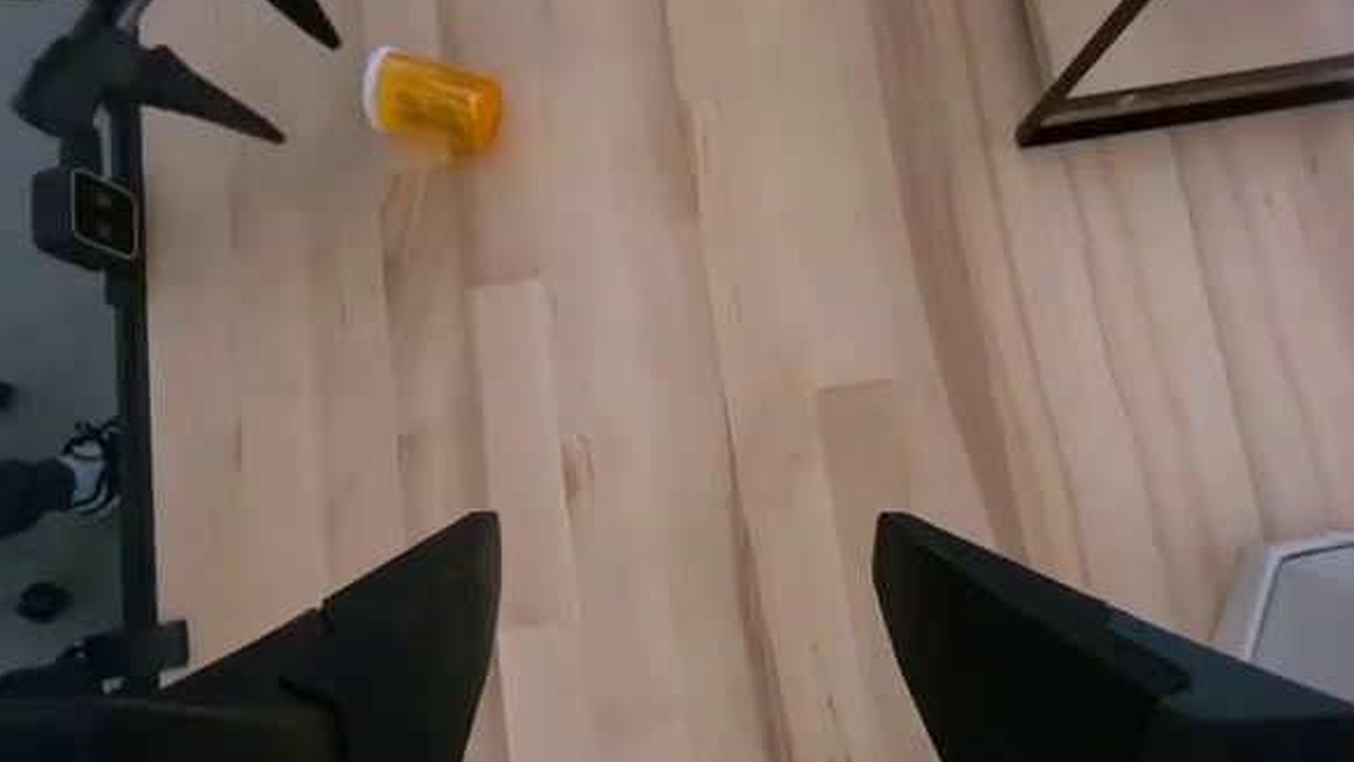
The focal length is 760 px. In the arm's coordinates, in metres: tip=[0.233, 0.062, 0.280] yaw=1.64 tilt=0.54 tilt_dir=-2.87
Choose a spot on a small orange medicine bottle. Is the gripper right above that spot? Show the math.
Small orange medicine bottle: pixel (433, 103)
Where the gripper would land: (714, 540)
Offset right in the image: about -0.147 m
Offset up in the image: about 0.233 m
Image right, in the arm's axes = (cos(yaw), sin(yaw)) = (cos(1.64), sin(1.64)) = (-0.069, 0.998)
Image up, in the arm's axes = (-sin(yaw), cos(yaw)) = (-0.998, -0.069)
Move = offset right * image right + offset up * image up = -0.147 * (-0.069, 0.998) + 0.233 * (-0.998, -0.069) = (-0.222, -0.163) m
New position = tip + move = (0.233, 0.062) + (-0.222, -0.163) = (0.011, -0.101) m
Length of the move = sqrt((-0.222)^2 + (-0.163)^2) = 0.275 m
Lined up (within 0.02 m)? 0.275 >= 0.02, so no
